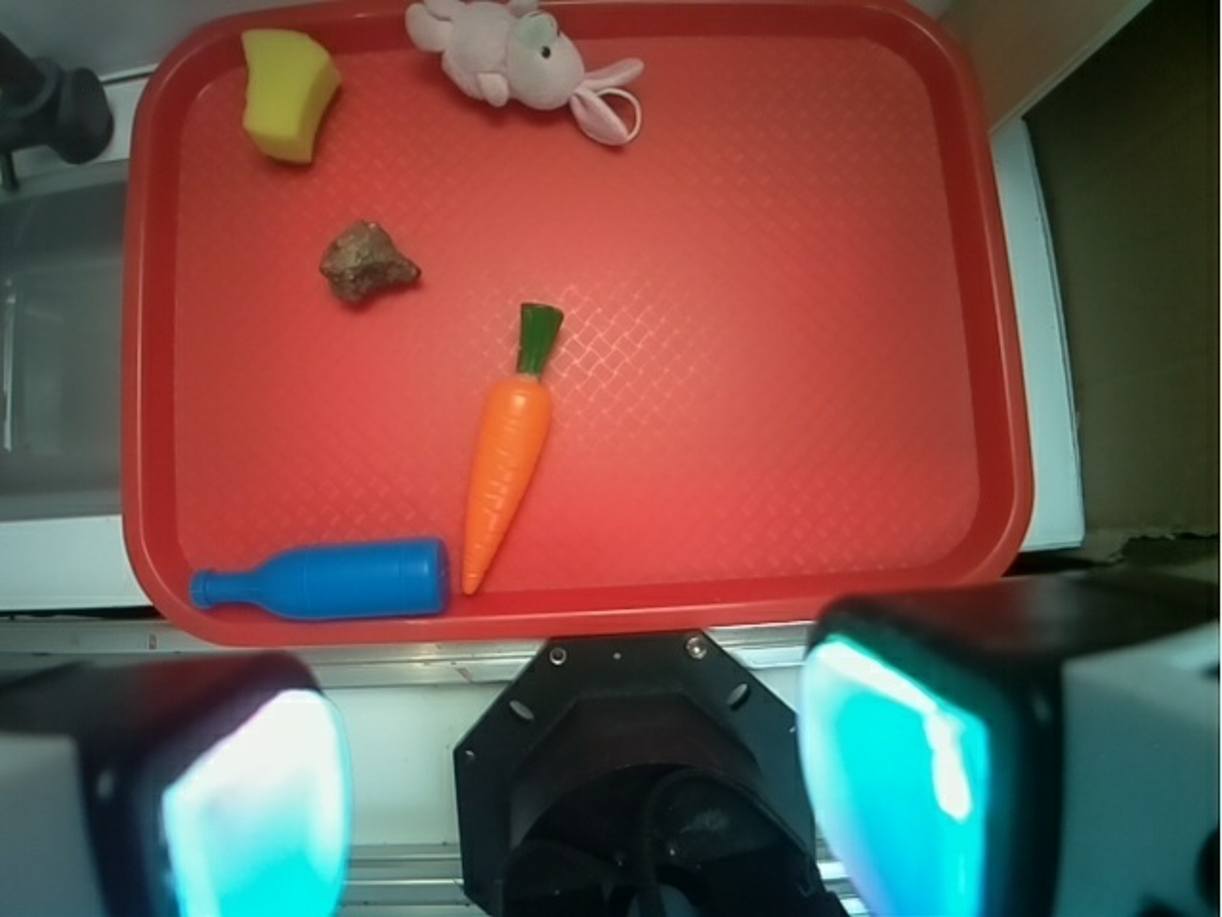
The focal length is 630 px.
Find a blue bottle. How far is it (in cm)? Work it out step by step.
Pixel: (379, 577)
Edge pixels: (191, 594), (448, 574)
Size in pixels = sqrt((448 - 191)**2 + (594 - 574)**2) = 258 px
Physical size ~ 11.2 cm
Depth = focal length * physical size / size in pixels = 630 * 11.2 / 258 = 27.3 cm
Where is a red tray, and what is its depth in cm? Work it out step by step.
Pixel: (791, 428)
Edge pixels: (124, 329), (1010, 301)
Size in pixels = sqrt((1010 - 124)**2 + (329 - 301)**2) = 886 px
Physical size ~ 41.6 cm
Depth = focal length * physical size / size in pixels = 630 * 41.6 / 886 = 29.6 cm
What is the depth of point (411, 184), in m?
0.30
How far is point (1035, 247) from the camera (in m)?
0.32
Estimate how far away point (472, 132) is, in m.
0.31
